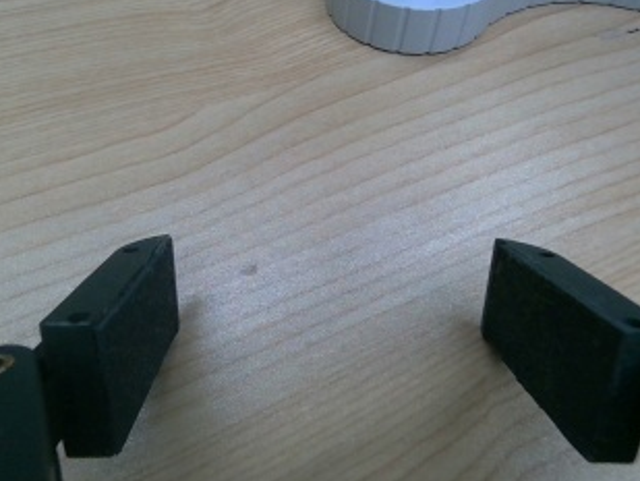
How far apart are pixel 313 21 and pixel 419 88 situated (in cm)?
4.8

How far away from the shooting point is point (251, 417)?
92 millimetres

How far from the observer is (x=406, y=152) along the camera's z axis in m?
0.133

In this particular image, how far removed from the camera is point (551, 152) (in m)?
0.136

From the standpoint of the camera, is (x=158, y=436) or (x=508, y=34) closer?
(x=158, y=436)

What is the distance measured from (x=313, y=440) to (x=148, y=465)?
1.31 inches

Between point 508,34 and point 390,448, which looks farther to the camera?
point 508,34

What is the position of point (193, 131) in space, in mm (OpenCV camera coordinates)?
(-38, -33, 132)

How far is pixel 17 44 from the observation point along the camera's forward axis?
147mm

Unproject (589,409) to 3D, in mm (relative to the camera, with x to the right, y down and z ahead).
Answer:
(53, 33, 92)

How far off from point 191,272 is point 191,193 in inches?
0.96

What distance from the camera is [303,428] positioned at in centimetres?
9.2

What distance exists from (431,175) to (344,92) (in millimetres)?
40

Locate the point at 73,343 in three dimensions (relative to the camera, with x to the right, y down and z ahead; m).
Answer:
(-0.037, 0.015, 0.065)

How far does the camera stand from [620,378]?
0.086 metres

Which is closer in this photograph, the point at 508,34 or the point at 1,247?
the point at 1,247

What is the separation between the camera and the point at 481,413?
96mm

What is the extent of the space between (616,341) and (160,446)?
88 mm

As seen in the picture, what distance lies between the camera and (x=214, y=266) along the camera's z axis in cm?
11.0

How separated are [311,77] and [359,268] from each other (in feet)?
0.231

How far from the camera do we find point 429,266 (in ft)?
0.375
